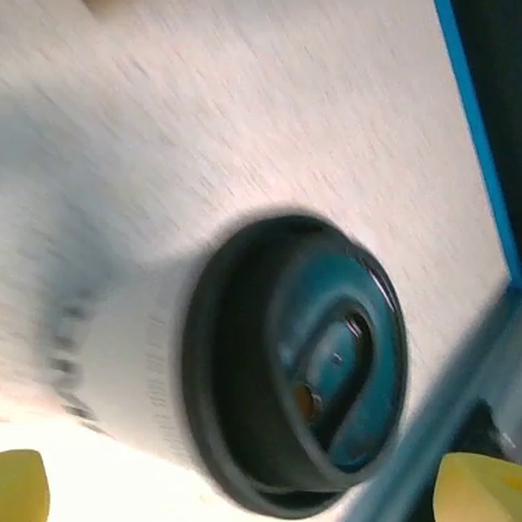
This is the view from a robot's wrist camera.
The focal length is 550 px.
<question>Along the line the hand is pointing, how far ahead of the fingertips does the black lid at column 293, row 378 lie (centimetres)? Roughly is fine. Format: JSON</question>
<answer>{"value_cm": 4}</answer>
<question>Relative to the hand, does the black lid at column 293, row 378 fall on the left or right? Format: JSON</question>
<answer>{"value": "right"}</answer>
